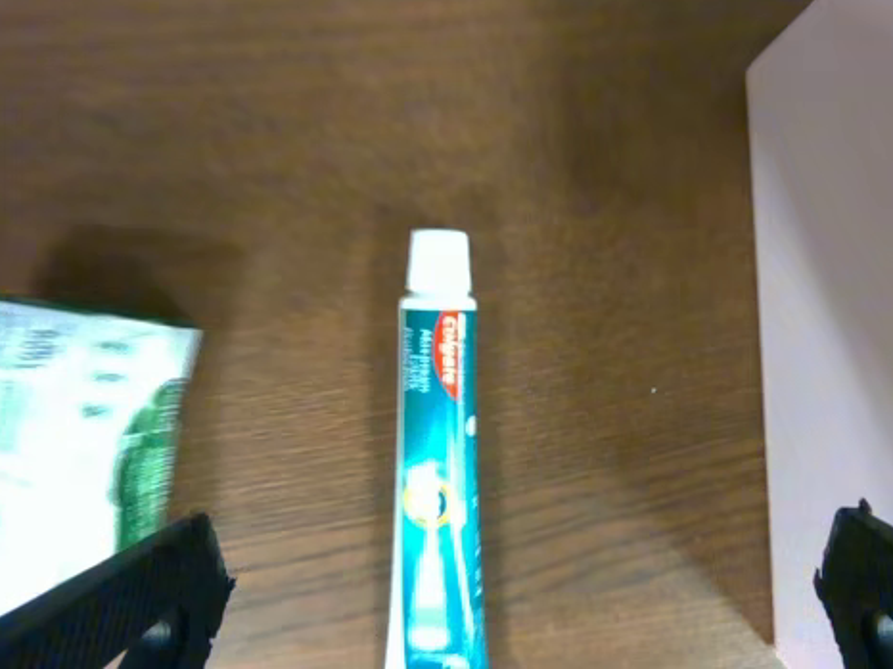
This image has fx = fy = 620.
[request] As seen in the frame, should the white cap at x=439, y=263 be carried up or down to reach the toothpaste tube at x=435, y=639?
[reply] down
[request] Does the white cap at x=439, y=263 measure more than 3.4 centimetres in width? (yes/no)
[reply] No.
